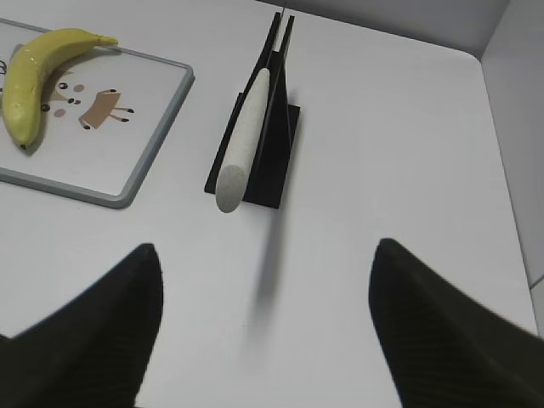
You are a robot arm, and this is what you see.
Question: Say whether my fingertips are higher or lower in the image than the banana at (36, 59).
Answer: lower

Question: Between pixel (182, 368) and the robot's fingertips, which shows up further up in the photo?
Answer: the robot's fingertips

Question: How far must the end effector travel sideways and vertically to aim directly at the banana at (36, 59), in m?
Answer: left: 0.232; up: 0.015

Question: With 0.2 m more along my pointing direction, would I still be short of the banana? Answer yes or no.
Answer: yes

